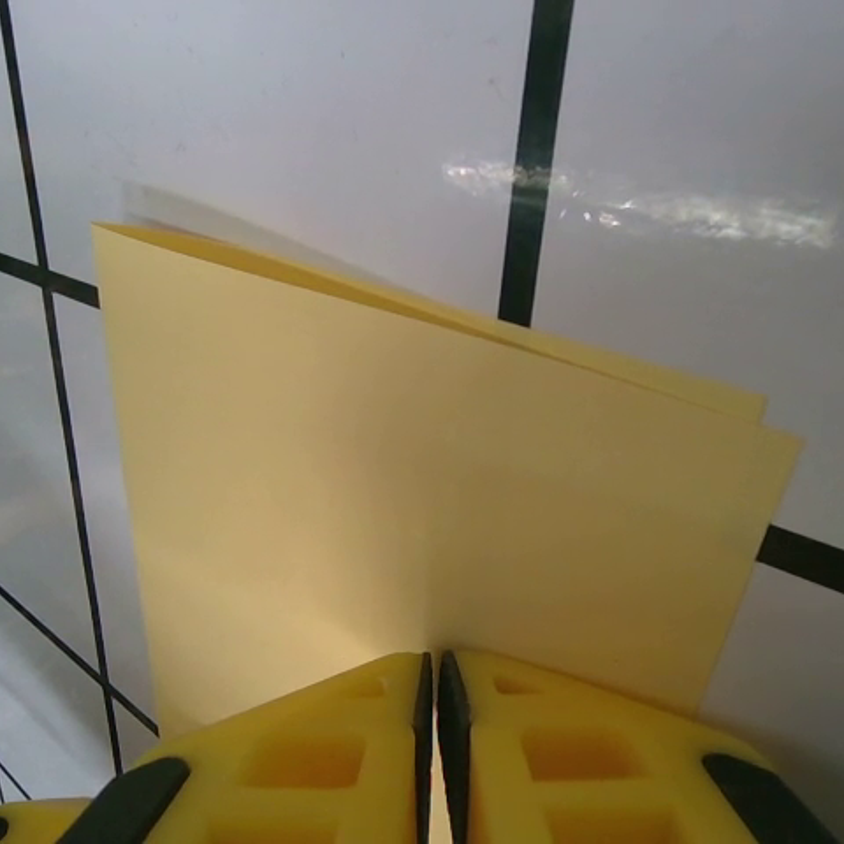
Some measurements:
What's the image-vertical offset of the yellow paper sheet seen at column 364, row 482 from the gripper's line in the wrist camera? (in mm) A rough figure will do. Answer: up by 26mm
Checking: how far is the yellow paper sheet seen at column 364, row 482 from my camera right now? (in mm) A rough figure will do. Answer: 90mm
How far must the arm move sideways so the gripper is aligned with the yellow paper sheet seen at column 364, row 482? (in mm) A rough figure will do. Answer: left by 10mm
